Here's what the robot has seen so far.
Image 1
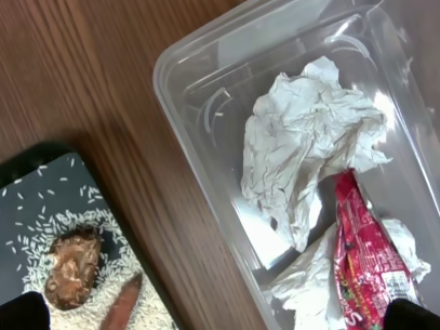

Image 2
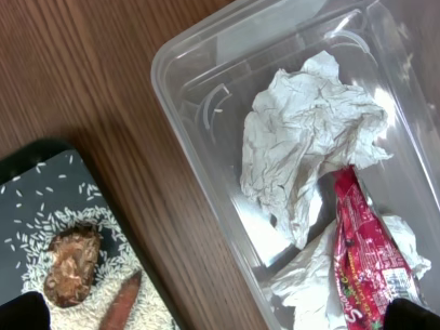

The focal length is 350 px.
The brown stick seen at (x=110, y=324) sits 22.7 cm from the gripper's fingertips.
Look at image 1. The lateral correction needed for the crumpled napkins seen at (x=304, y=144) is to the right.
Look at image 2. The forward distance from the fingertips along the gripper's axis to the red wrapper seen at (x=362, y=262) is 14.9 cm.
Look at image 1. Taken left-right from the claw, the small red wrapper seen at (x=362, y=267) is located 11.3 cm to the right.
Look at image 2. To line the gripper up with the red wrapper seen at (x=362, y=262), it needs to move 11.3 cm to the right.
